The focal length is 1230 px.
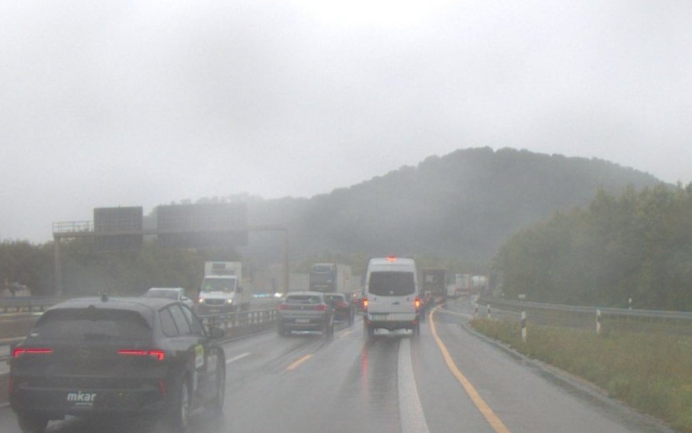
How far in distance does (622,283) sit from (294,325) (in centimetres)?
3779

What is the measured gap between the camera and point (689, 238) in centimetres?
6880

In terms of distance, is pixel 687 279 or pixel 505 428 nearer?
pixel 505 428

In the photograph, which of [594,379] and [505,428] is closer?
[505,428]

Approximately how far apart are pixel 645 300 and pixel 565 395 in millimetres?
57105

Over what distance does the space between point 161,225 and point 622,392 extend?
30.4 ft

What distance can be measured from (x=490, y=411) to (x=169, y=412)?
5180 mm

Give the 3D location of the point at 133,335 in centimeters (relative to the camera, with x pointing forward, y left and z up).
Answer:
(1226, 209, -113)

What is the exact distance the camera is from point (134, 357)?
1227 cm

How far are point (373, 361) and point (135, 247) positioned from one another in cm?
2978

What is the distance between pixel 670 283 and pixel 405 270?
105ft

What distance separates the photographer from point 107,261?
12.3 meters

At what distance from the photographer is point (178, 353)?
1236 centimetres

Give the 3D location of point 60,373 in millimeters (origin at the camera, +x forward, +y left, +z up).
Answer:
(12290, 2815, -1482)

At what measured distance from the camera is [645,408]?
16.9 metres

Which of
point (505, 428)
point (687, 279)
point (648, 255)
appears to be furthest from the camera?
point (648, 255)

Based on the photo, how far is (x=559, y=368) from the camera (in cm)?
2564

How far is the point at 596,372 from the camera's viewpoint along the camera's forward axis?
22662 mm

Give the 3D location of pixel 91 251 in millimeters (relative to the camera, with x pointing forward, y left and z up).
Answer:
(12304, 2505, -330)

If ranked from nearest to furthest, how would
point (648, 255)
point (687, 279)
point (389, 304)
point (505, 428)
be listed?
point (505, 428) → point (389, 304) → point (687, 279) → point (648, 255)

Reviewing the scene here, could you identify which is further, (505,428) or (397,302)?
(397,302)

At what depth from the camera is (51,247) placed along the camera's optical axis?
12198mm

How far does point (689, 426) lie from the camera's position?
562 inches
